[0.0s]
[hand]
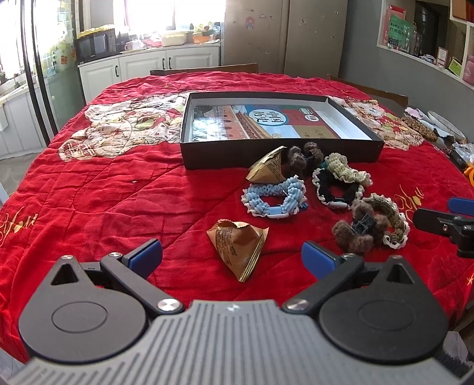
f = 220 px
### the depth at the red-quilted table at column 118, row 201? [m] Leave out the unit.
0.240

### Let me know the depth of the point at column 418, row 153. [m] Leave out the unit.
0.366

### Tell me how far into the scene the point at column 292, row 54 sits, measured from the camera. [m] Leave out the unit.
1.348

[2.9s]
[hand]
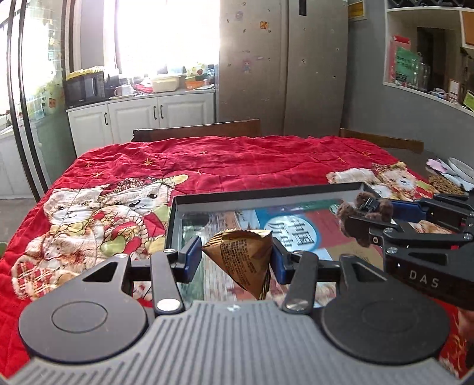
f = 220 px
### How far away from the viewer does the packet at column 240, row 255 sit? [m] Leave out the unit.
0.131

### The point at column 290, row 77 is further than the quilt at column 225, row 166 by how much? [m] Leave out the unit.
0.811

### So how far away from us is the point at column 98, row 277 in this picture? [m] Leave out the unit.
0.076

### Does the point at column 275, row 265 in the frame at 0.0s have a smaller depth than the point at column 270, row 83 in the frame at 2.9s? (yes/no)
yes

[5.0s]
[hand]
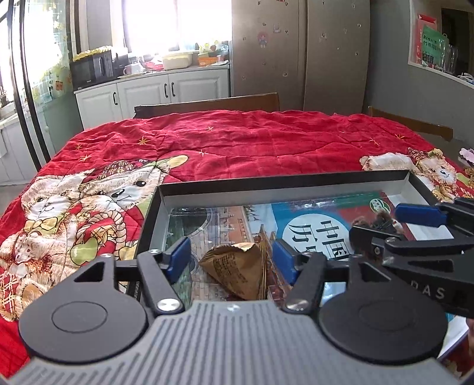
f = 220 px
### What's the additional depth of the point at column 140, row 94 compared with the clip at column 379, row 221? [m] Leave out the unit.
1.347

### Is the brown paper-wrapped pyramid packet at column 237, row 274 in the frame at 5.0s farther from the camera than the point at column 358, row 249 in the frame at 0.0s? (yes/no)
no

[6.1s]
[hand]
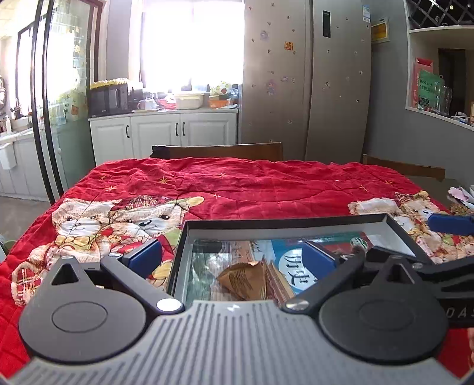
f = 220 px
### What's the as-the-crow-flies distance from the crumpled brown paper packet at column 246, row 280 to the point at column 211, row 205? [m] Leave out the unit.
0.207

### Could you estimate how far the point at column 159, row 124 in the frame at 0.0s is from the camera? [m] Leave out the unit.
0.381

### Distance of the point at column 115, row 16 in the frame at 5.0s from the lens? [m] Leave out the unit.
1.380

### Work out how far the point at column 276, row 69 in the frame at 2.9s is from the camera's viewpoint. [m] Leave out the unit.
1.246

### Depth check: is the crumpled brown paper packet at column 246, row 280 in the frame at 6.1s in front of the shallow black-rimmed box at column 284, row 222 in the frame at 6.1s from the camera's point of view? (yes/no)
yes

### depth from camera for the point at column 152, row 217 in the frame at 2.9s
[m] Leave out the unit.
0.317

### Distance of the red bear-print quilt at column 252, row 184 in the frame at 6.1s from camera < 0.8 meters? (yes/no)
yes

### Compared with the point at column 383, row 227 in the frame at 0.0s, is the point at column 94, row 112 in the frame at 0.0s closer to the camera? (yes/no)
no

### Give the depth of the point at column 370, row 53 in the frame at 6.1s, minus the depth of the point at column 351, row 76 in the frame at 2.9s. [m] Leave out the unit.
-0.184

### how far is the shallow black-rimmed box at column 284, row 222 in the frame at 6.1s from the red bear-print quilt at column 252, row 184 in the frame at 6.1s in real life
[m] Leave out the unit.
0.189

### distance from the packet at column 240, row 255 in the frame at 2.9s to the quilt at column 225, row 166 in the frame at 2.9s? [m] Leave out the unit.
0.349

